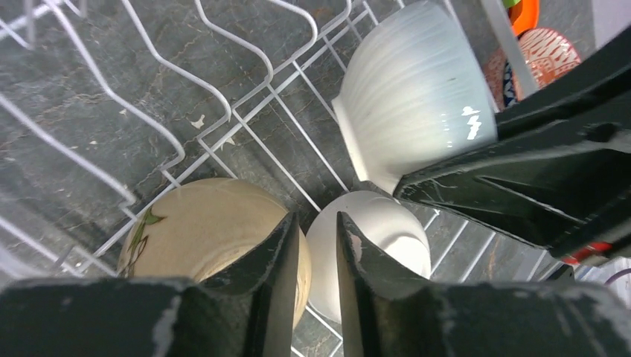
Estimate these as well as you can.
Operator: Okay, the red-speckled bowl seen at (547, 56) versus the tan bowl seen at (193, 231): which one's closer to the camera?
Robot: tan bowl
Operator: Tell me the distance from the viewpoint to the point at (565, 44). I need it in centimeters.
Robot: 33.0
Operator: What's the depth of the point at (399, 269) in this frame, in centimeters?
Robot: 8.4
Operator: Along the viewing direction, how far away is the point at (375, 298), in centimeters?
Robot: 5.9
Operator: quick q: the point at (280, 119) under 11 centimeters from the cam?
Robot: No.
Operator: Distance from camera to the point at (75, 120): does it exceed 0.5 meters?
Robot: No.
